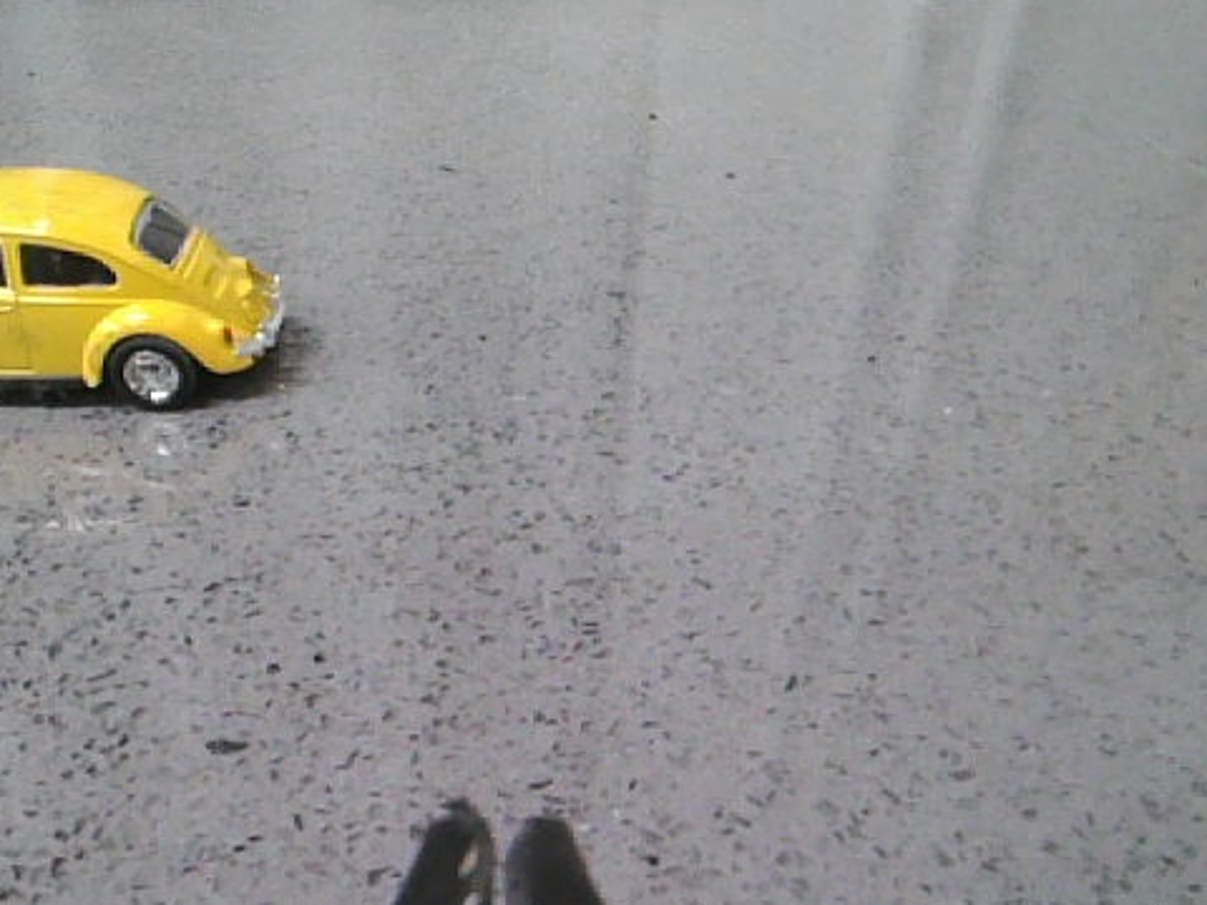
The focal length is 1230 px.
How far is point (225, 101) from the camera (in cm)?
44.7
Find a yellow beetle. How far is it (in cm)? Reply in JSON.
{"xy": [41, 275], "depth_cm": 25.7}
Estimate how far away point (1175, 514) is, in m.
0.242
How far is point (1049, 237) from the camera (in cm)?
35.2
